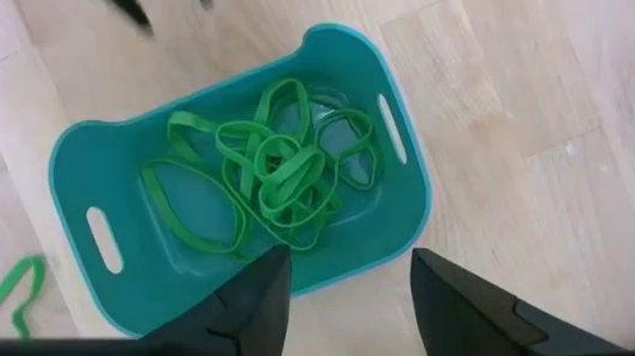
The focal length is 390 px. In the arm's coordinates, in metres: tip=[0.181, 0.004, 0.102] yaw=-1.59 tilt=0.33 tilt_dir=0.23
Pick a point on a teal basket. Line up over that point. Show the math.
Teal basket: pixel (169, 275)
Where the gripper would land: (355, 222)
Gap right in the picture ≈ -0.102 m
Gap up in the picture ≈ -0.031 m
Picture right, in the arm's axes = (cos(yaw), sin(yaw)) = (cos(-1.59), sin(-1.59)) = (-0.019, -1.000)
Picture up, in the arm's axes = (-sin(yaw), cos(yaw)) = (1.000, -0.019)
Move = gap right * picture right + gap up * picture up = -0.102 * (-0.019, -1.000) + (-0.031) * (1.000, -0.019) = (-0.029, 0.103) m
New position = tip + move = (0.181, 0.004) + (-0.029, 0.103) = (0.152, 0.107) m
Length of the move = sqrt((-0.029)^2 + 0.103^2) = 0.107 m
Already lined up (within 0.02 m)? 0.107 >= 0.02, so no
